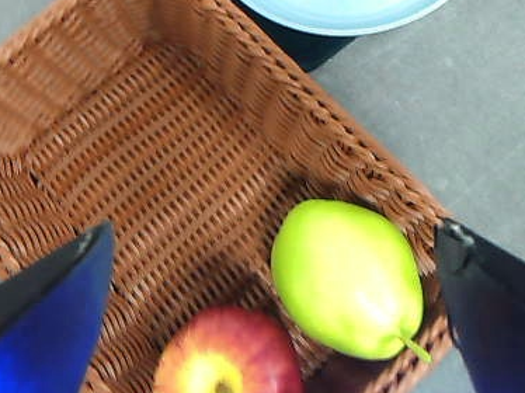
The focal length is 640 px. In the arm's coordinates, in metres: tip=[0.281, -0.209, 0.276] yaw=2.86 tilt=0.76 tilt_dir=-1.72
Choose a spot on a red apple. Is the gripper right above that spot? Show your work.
Red apple: at (226, 382)
Where the gripper would land: (333, 332)
Gap right in the image ≈ -0.049 m
Gap up in the image ≈ -0.027 m
Image right, in the arm's axes = (cos(yaw), sin(yaw)) = (cos(2.86), sin(2.86)) = (-0.961, 0.278)
Image up, in the arm's axes = (-sin(yaw), cos(yaw)) = (-0.278, -0.961)
Move = gap right · image right + gap up · image up = -0.049 · (-0.961, 0.278) + (-0.027) · (-0.278, -0.961) = (0.055, 0.012) m
Target = tip + move = (0.281, -0.209) + (0.055, 0.012) = (0.336, -0.197) m
Distance to move = √(0.055² + 0.012²) = 0.056 m
Lined up (within 0.02 m)? 0.056 ≥ 0.02, so no
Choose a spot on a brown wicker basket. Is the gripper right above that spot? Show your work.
Brown wicker basket: at (142, 108)
Where the gripper would land: (333, 332)
Gap right in the image ≈ -0.120 m
Gap up in the image ≈ 0.141 m
Image right, in the arm's axes = (cos(yaw), sin(yaw)) = (cos(2.86), sin(2.86)) = (-0.961, 0.278)
Image up, in the arm's axes = (-sin(yaw), cos(yaw)) = (-0.278, -0.961)
Move = gap right · image right + gap up · image up = -0.120 · (-0.961, 0.278) + 0.141 · (-0.278, -0.961) = (0.076, -0.169) m
Target = tip + move = (0.281, -0.209) + (0.076, -0.169) = (0.357, -0.378) m
Distance to move = √(0.076² + (-0.169)²) = 0.185 m
Lined up (within 0.02 m)? 0.185 ≥ 0.02, so no
